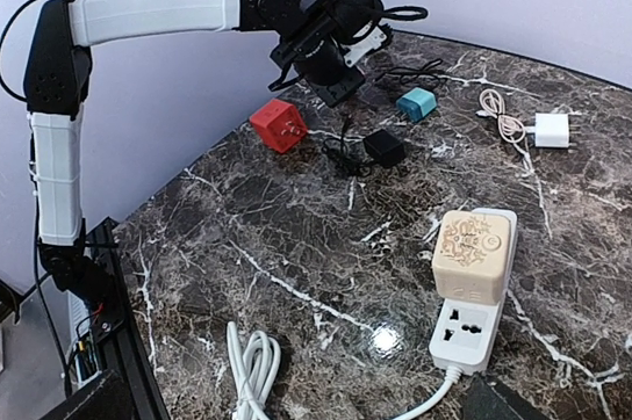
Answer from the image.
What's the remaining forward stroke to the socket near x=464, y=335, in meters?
0.155 m
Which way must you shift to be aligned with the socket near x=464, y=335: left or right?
Right
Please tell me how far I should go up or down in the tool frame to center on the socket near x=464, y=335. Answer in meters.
Down by 0.140 m
